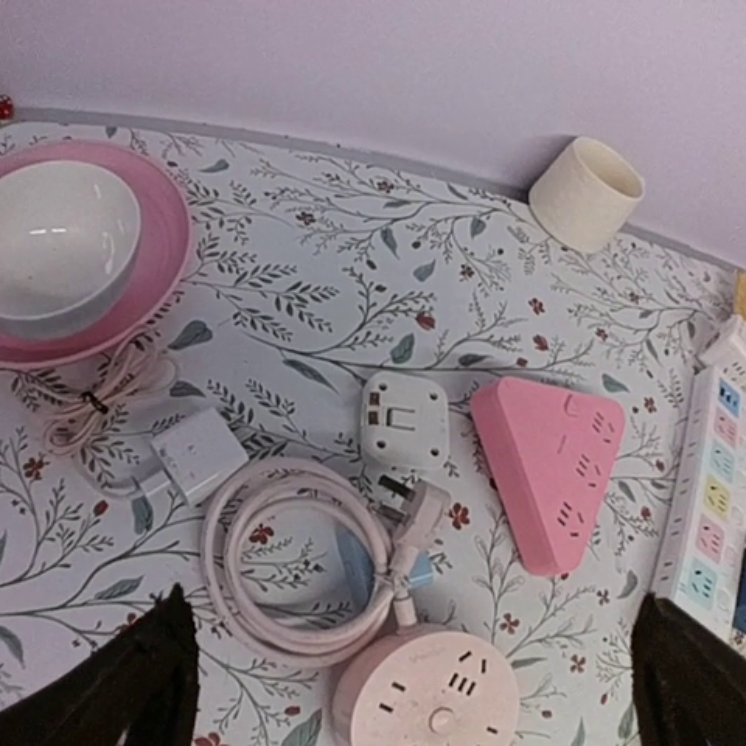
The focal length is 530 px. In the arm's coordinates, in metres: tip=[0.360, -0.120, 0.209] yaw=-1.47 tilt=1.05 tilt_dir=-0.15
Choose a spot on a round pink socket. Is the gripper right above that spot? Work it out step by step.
Round pink socket: at (426, 700)
Where the gripper would land: (273, 645)
Error right in the image: about 0.074 m
Error up in the image: about -0.027 m
Image right, in the arm's axes = (cos(yaw), sin(yaw)) = (cos(-1.47), sin(-1.47)) = (0.101, -0.995)
Image up, in the arm's axes = (-sin(yaw), cos(yaw)) = (0.995, 0.101)
Move = error right * image right + error up * image up = 0.074 * (0.101, -0.995) + (-0.027) * (0.995, 0.101) = (-0.019, -0.076) m
Target = tip + move = (0.360, -0.120) + (-0.019, -0.076) = (0.341, -0.196) m
Length of the move = sqrt((-0.019)^2 + (-0.076)^2) = 0.078 m
Lined up (within 0.02 m)? 0.078 >= 0.02, so no
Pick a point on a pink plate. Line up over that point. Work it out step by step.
Pink plate: at (154, 288)
Where the gripper would land: (273, 645)
Error right in the image: about -0.102 m
Error up in the image: about 0.195 m
Image right, in the arm's axes = (cos(yaw), sin(yaw)) = (cos(-1.47), sin(-1.47)) = (0.101, -0.995)
Image up, in the arm's axes = (-sin(yaw), cos(yaw)) = (0.995, 0.101)
Move = error right * image right + error up * image up = -0.102 * (0.101, -0.995) + 0.195 * (0.995, 0.101) = (0.184, 0.121) m
Target = tip + move = (0.360, -0.120) + (0.184, 0.121) = (0.544, 0.001) m
Length of the move = sqrt(0.184^2 + 0.121^2) = 0.220 m
Lined up to begin with (within 0.02 m)? 0.220 >= 0.02, so no
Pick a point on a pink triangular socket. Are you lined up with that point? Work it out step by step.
Pink triangular socket: at (550, 467)
Where the gripper would land: (273, 645)
Error right in the image: about 0.162 m
Error up in the image: about 0.114 m
Image right, in the arm's axes = (cos(yaw), sin(yaw)) = (cos(-1.47), sin(-1.47)) = (0.101, -0.995)
Image up, in the arm's axes = (-sin(yaw), cos(yaw)) = (0.995, 0.101)
Move = error right * image right + error up * image up = 0.162 * (0.101, -0.995) + 0.114 * (0.995, 0.101) = (0.130, -0.150) m
Target = tip + move = (0.360, -0.120) + (0.130, -0.150) = (0.490, -0.270) m
Length of the move = sqrt(0.130^2 + (-0.150)^2) = 0.198 m
Lined up (within 0.02 m)? 0.198 >= 0.02, so no
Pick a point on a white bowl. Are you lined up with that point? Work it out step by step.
White bowl: at (45, 246)
Where the gripper would land: (273, 645)
Error right in the image: about -0.183 m
Error up in the image: about 0.205 m
Image right, in the arm's axes = (cos(yaw), sin(yaw)) = (cos(-1.47), sin(-1.47)) = (0.101, -0.995)
Image up, in the arm's axes = (-sin(yaw), cos(yaw)) = (0.995, 0.101)
Move = error right * image right + error up * image up = -0.183 * (0.101, -0.995) + 0.205 * (0.995, 0.101) = (0.185, 0.203) m
Target = tip + move = (0.360, -0.120) + (0.185, 0.203) = (0.545, 0.083) m
Length of the move = sqrt(0.185^2 + 0.203^2) = 0.275 m
Lined up (within 0.02 m)? 0.275 >= 0.02, so no
